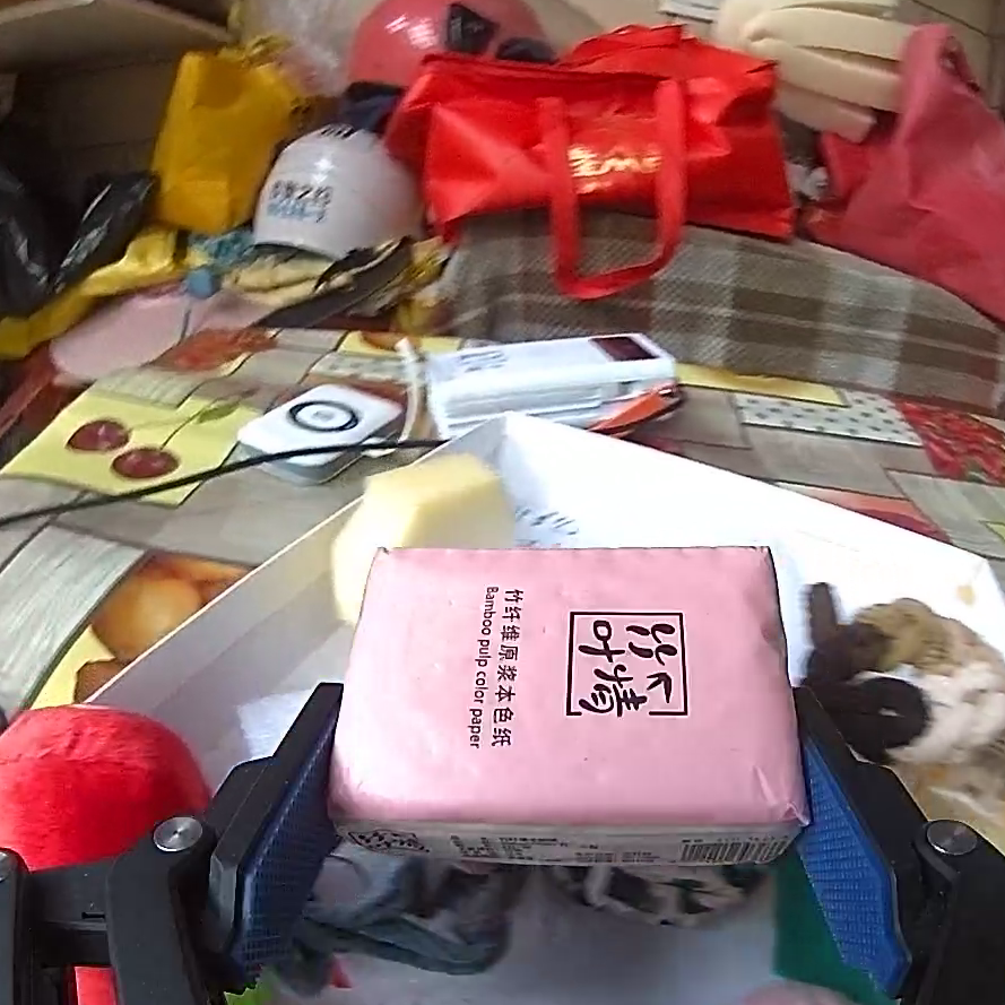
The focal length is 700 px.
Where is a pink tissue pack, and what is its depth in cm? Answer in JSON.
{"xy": [535, 704], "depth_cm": 9.8}
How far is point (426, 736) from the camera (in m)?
0.10
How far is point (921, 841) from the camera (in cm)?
7.1
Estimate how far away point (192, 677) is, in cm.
17.2
